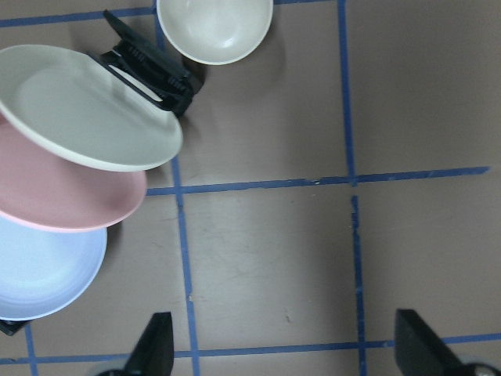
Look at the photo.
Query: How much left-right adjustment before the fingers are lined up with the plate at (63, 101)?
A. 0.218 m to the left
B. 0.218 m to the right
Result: A
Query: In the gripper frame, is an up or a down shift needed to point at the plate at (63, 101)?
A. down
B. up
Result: B
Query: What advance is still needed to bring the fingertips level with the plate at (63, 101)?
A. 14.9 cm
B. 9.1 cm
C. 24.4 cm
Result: C
